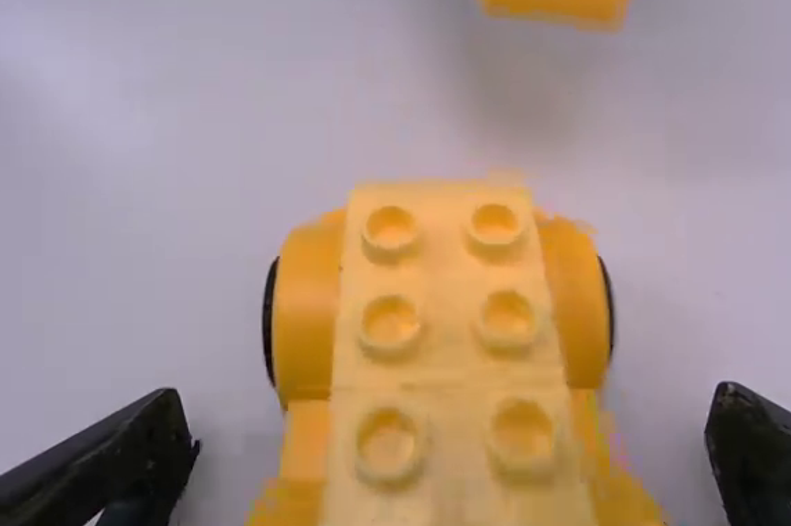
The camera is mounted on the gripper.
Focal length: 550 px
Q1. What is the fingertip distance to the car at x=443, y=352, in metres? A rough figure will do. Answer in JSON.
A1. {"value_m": 0.03}

